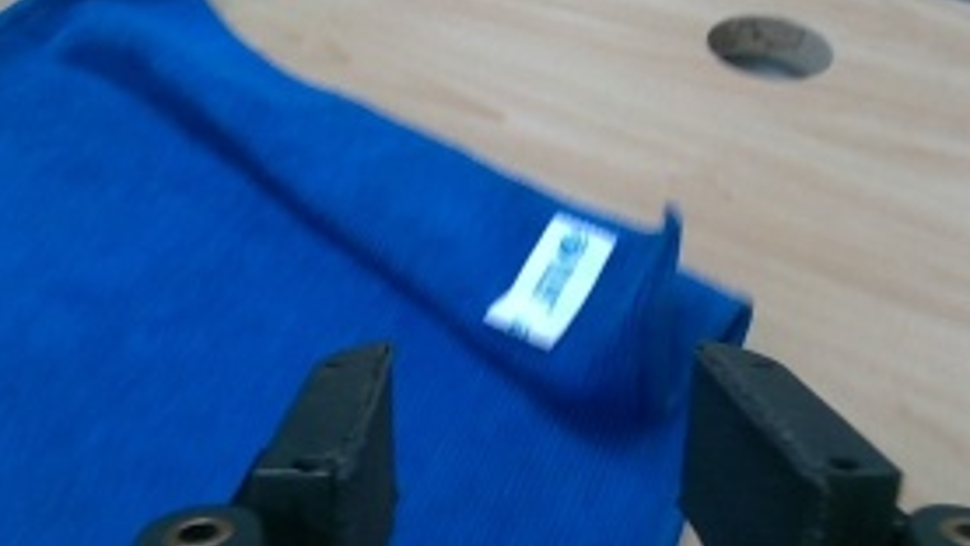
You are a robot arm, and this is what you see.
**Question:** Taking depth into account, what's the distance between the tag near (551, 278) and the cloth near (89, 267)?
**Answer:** 135 millimetres

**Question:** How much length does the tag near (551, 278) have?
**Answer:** 35 millimetres

